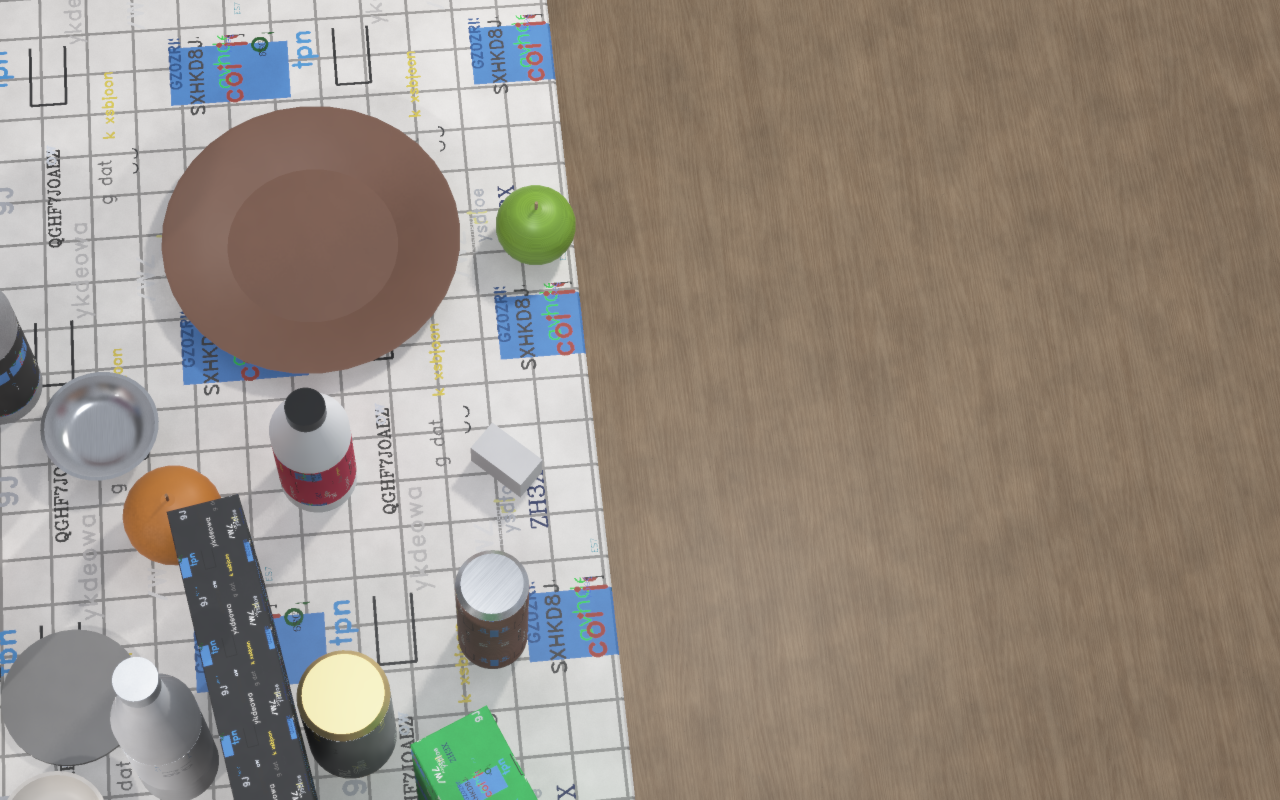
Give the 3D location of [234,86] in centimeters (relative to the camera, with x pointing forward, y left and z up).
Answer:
(201.9, 33.8, 26.1)

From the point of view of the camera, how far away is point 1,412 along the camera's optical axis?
1.874 metres

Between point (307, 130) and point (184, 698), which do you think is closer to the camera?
point (184, 698)

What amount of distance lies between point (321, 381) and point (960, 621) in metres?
1.151

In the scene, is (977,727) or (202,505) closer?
(202,505)

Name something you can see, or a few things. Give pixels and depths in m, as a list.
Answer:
- bottle [162, 731]: 1.645 m
- block [506, 459]: 1.877 m

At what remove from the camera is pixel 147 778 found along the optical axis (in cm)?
173.2

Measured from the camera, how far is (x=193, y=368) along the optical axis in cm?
192.2

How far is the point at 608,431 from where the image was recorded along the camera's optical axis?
291.3 cm

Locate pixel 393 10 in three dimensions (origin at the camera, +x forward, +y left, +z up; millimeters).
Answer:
(2054, 209, 330)

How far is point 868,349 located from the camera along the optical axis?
2.972m

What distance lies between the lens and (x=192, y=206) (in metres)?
1.960

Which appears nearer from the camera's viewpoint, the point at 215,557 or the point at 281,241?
the point at 215,557

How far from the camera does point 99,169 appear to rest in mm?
1984

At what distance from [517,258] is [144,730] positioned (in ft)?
1.680

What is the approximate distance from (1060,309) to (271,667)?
5.262ft

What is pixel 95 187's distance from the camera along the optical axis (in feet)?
6.487

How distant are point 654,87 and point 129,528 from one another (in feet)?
4.685
